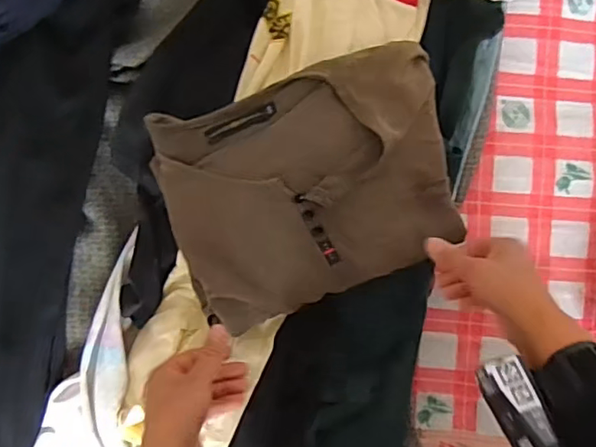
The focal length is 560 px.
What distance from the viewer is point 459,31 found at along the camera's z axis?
0.553 meters

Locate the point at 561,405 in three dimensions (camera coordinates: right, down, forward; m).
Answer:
(0.183, 0.126, 0.388)

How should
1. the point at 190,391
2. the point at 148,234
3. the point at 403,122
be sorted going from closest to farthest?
the point at 190,391, the point at 403,122, the point at 148,234

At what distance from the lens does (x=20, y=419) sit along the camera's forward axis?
586mm

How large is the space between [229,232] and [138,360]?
174mm

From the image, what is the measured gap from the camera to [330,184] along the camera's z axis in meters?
0.489

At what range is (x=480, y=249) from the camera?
498 mm

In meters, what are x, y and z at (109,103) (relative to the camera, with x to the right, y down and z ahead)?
(-0.196, -0.125, 0.580)

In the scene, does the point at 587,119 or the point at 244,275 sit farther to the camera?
the point at 587,119

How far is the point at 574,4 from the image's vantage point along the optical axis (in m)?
0.612

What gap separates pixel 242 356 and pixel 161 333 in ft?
0.267

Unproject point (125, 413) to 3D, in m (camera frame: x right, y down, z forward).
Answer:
(-0.168, 0.186, 0.544)

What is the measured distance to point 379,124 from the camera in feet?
1.599

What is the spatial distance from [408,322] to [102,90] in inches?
15.54

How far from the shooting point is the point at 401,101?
0.492m

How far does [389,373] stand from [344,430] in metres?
0.073

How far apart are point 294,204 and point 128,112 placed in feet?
0.726

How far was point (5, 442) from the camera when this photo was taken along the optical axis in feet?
1.932

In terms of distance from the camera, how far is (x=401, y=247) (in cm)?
51.0

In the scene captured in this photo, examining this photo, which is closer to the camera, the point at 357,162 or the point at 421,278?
the point at 357,162

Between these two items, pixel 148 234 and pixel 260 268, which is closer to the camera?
pixel 260 268

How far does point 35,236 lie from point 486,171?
0.478 m

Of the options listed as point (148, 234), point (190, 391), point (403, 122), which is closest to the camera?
point (190, 391)
